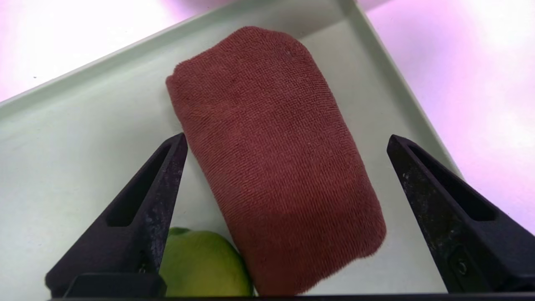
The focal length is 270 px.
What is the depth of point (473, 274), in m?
0.072
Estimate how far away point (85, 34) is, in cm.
20.0
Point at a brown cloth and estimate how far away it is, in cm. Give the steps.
Location: (272, 143)
Edges: (223, 40), (332, 273)
Span in pixels = sqrt((332 - 223)**2 + (273 - 40)**2) = 257 px
True span ~ 12.4 cm
Distance = focal length * true span / span in pixels = 270 * 12.4 / 257 = 13.0 cm
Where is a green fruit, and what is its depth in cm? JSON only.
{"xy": [203, 271], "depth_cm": 11.5}
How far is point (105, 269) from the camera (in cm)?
6.2
